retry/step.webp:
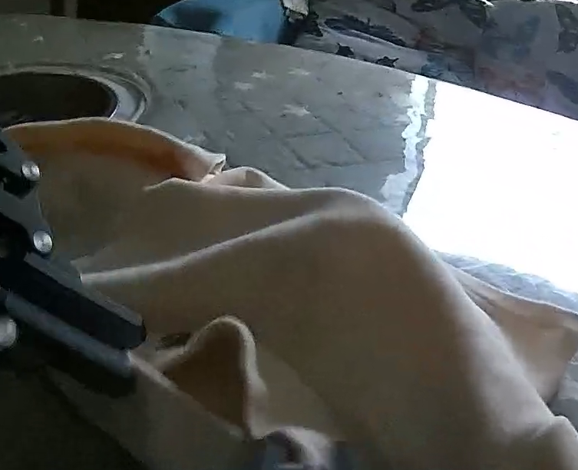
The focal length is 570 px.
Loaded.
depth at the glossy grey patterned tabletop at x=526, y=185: 0.430m.
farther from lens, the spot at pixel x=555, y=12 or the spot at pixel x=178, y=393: The spot at pixel x=555, y=12.
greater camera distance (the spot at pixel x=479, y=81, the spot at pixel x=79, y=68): The spot at pixel x=479, y=81.
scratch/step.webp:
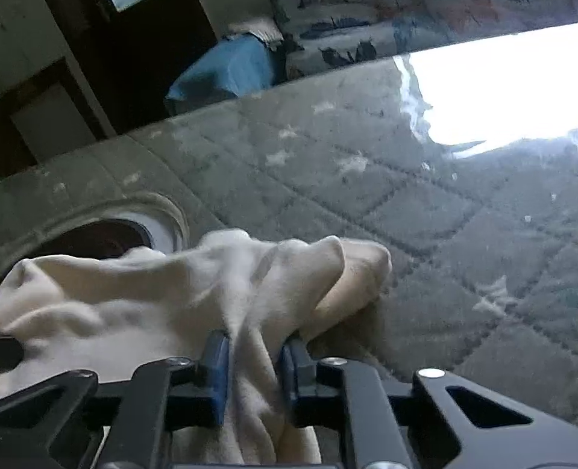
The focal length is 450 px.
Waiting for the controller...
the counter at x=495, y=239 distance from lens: 0.208m.
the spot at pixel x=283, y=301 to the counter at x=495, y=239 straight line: 0.121m.
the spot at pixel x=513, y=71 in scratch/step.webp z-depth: 0.345m.
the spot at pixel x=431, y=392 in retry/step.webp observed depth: 0.158m.
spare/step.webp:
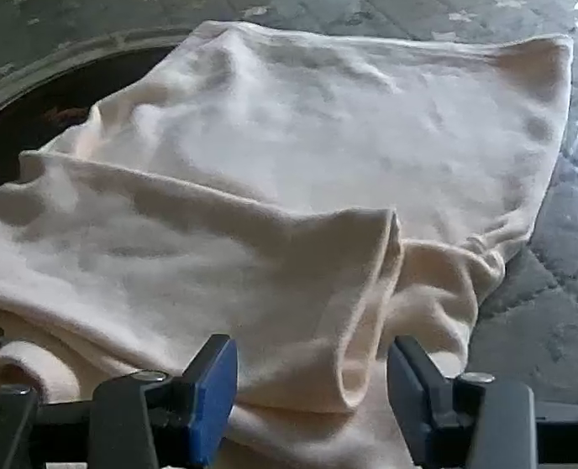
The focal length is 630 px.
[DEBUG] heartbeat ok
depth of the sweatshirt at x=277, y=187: 0.289m.
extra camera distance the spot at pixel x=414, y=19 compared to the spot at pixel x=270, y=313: 0.240m.
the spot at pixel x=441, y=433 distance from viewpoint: 0.086m.
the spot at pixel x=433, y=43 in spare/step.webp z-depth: 0.383m.
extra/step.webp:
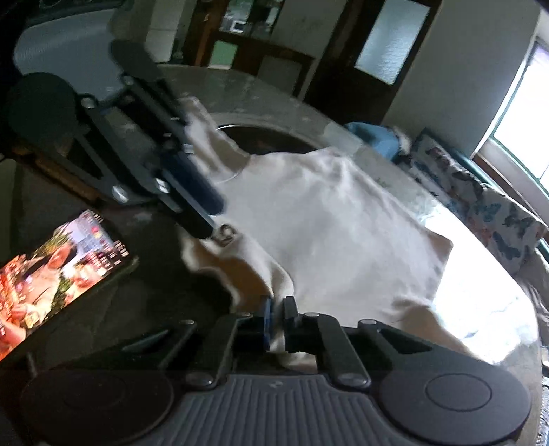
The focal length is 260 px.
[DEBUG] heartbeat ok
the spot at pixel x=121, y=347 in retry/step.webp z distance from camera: 0.174m.
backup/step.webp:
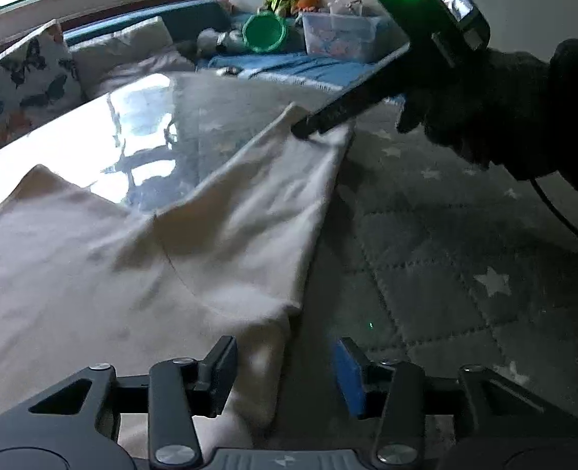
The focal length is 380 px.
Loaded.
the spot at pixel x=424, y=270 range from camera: 0.215m.
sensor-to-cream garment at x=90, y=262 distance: 0.220m.
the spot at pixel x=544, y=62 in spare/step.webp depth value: 0.328m.
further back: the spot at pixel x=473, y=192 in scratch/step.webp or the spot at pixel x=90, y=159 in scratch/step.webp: The spot at pixel x=90, y=159 in scratch/step.webp.
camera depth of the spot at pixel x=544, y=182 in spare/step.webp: 0.253m.
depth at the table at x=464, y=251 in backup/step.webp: 0.226m.
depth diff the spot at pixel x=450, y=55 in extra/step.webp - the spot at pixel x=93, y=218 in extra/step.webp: 1.179m.
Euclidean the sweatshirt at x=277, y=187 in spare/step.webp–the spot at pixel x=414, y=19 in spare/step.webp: 0.235m.
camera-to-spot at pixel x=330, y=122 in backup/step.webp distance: 0.280m.
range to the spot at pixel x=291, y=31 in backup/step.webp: 1.914m.
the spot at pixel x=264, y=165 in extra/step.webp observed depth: 0.319m.
